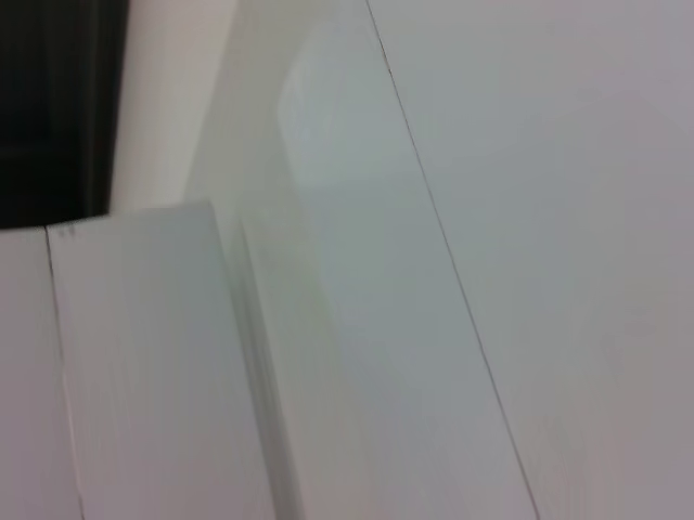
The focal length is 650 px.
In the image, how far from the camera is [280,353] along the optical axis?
129.8 cm

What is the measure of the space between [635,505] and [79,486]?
42.06 inches

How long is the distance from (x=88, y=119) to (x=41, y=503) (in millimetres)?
2020

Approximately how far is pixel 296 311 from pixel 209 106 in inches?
24.44

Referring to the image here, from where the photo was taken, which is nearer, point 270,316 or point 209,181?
point 270,316

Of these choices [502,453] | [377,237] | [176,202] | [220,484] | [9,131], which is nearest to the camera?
[502,453]

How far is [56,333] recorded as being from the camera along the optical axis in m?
1.340

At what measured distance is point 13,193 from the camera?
11.696 ft

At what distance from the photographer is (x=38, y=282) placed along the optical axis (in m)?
1.371

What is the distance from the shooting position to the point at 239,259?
4.866 feet

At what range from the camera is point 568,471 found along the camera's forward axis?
1.894ft

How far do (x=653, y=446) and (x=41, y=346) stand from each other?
1.187m

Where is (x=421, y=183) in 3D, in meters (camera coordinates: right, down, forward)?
(0.076, -0.090, 0.744)

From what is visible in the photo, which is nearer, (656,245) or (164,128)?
(656,245)

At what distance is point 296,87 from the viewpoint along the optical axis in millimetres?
1044

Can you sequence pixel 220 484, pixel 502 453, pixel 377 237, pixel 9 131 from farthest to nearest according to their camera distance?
pixel 9 131
pixel 220 484
pixel 377 237
pixel 502 453

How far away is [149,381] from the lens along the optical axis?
52.22 inches

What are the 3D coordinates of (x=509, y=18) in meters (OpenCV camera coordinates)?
(0.137, -0.215, 0.584)

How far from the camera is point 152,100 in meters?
2.182

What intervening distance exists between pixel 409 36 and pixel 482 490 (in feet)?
1.638

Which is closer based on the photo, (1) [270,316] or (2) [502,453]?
(2) [502,453]

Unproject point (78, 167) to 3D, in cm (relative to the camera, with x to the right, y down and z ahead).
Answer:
(-144.5, -50.2, 347.2)

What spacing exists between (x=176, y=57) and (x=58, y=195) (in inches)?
83.57
